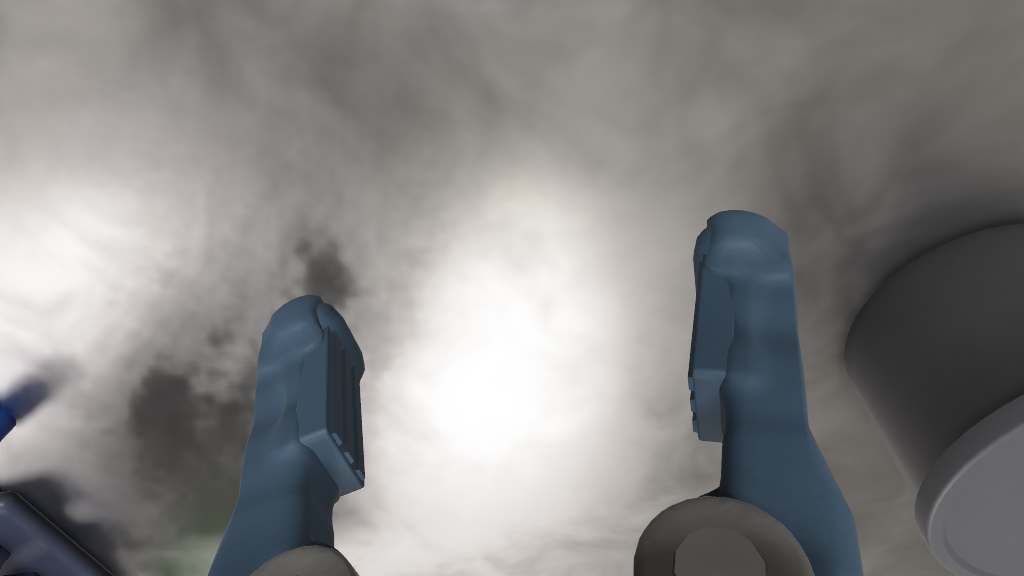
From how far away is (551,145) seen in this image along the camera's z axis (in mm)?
222

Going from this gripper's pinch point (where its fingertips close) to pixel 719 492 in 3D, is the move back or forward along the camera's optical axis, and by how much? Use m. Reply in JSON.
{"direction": "back", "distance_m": 0.052}

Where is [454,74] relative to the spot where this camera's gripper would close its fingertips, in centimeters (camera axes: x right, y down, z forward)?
(-2.2, -7.8, 8.5)

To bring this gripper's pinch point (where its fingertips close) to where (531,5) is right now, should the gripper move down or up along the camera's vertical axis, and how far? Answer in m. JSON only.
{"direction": "up", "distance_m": 0.097}

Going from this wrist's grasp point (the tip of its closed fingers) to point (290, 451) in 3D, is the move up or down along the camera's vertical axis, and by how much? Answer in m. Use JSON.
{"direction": "down", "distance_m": 0.024}

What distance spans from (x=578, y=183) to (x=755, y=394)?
0.163 meters

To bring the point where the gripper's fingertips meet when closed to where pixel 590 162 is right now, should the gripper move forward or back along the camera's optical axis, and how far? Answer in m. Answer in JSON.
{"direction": "forward", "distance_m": 0.103}

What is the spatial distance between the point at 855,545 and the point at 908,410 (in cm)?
20.0

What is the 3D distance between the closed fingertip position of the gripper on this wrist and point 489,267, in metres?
0.134

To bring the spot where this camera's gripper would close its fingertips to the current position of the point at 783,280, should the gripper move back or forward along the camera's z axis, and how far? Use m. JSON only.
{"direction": "back", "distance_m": 0.029}

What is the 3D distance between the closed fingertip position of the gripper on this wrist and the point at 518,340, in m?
0.159

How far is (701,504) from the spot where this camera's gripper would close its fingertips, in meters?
0.065

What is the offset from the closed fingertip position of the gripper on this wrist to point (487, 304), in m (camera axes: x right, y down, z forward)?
(-0.012, 0.006, 0.145)

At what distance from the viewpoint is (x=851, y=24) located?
19.4cm

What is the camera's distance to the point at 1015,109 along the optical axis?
209 mm

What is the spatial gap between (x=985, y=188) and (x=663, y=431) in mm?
180

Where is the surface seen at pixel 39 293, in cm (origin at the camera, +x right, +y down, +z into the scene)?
(-22.3, 0.3, 27.2)

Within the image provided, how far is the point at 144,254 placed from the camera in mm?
257

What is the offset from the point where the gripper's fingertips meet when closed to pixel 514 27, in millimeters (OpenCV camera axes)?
(0, -91, 75)

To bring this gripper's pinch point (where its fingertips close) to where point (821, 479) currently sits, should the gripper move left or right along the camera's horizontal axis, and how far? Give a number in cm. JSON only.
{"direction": "right", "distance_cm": 3.5}
